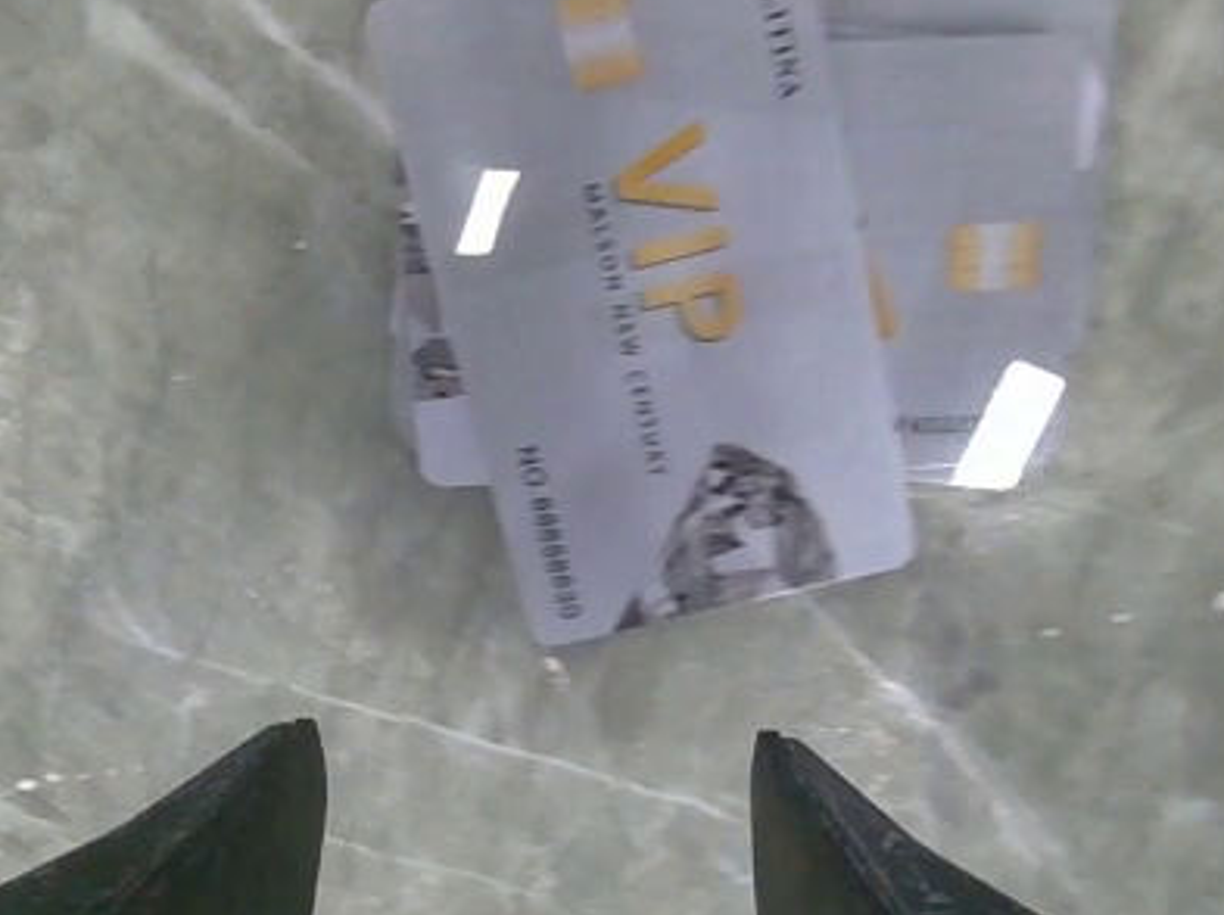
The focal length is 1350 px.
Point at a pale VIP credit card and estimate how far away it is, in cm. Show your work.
Location: (608, 76)
Edge pixels: (447, 324), (859, 227)
Span in pixels = sqrt((859 - 447)**2 + (324 - 227)**2) = 423 px
True span ~ 5.4 cm
Depth = focal length * true span / span in pixels = 1350 * 5.4 / 423 = 17.2 cm
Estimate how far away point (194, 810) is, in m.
0.11
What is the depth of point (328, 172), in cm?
17.8
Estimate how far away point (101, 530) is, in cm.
19.4
